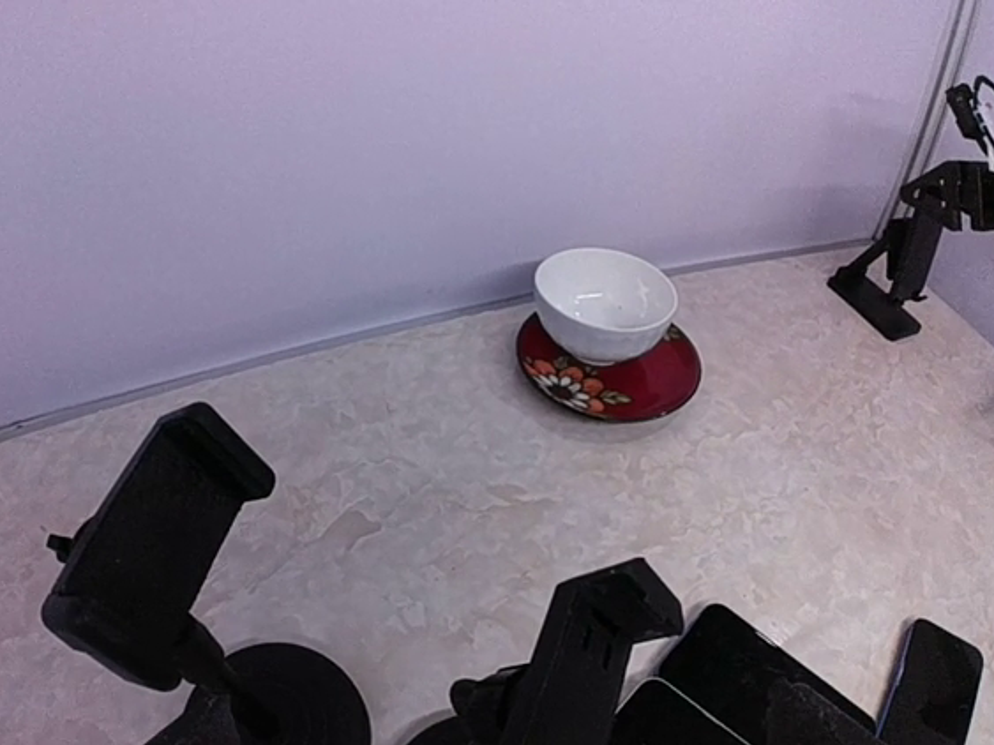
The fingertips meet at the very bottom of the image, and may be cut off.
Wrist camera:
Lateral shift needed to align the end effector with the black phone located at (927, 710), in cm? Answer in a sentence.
The side-to-side move that centers the gripper on the black phone located at (927, 710) is 28.5 centimetres right.
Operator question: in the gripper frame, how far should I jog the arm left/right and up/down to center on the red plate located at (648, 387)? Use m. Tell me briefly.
It's 0.128 metres right and 0.109 metres down.
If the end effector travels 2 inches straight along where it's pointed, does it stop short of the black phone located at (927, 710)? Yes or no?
Yes
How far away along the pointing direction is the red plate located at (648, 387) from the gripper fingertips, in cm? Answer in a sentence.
For the fingertips to be even with the red plate located at (648, 387), the arm must advance 40.9 centimetres.
